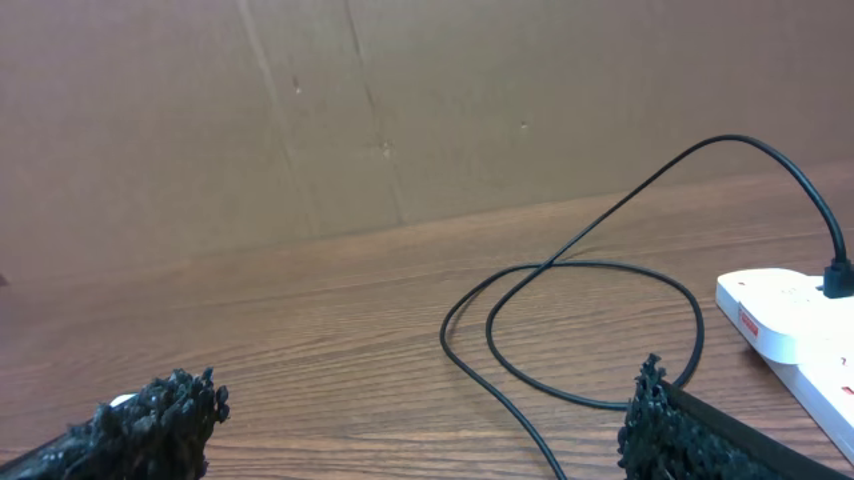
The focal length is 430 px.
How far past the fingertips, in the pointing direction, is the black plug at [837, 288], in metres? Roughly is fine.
About 0.15 metres.
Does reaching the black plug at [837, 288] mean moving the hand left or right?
Going by the photo, right.
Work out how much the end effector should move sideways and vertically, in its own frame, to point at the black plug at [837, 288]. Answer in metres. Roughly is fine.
You'd move 0.25 metres to the right and 0.06 metres down.
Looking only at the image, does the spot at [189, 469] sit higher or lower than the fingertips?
In the image, the spot at [189, 469] appears lower than the fingertips.
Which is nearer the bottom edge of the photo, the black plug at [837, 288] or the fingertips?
The fingertips are nearer the bottom of the photo than the black plug at [837, 288].
